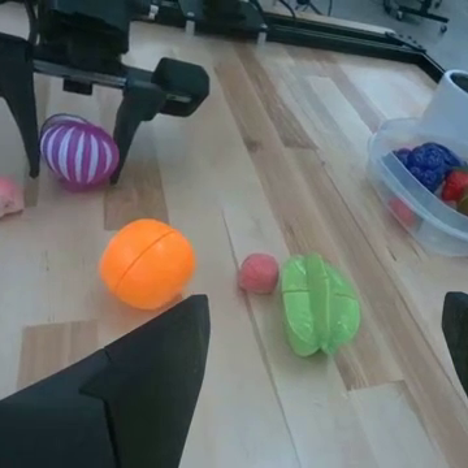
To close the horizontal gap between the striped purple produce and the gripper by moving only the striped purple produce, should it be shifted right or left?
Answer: right
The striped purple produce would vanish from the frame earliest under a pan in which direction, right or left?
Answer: right
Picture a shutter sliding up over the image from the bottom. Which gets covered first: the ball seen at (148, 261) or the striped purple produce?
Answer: the ball
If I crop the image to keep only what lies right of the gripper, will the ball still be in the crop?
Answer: no
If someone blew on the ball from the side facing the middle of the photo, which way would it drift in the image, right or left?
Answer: left
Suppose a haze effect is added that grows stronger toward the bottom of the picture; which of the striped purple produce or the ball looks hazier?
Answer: the ball
